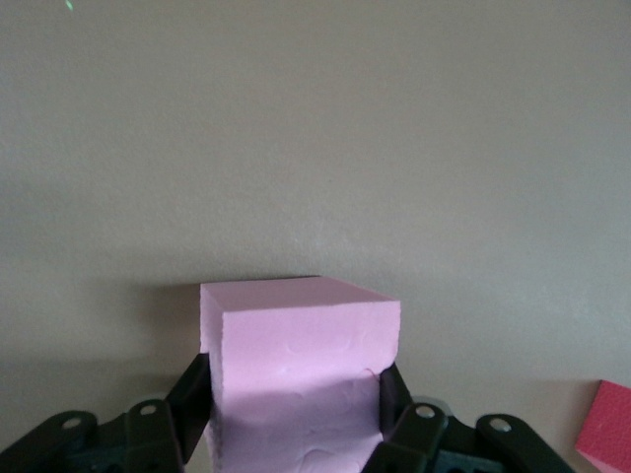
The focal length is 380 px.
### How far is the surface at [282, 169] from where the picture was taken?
Approx. 0.178 m

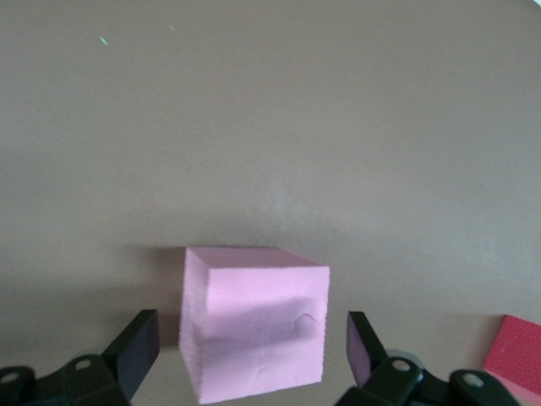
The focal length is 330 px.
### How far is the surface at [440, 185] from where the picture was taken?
Approx. 0.278 m

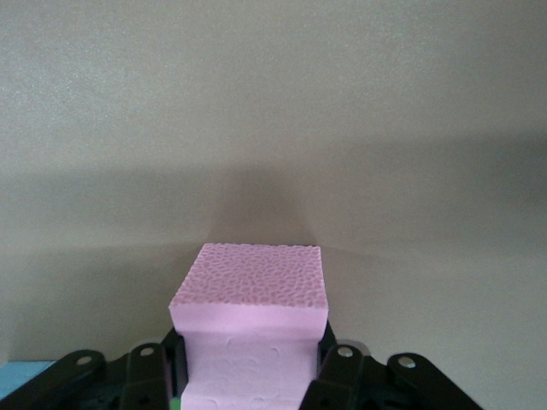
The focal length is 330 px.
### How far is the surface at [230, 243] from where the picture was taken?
Approx. 0.173 m

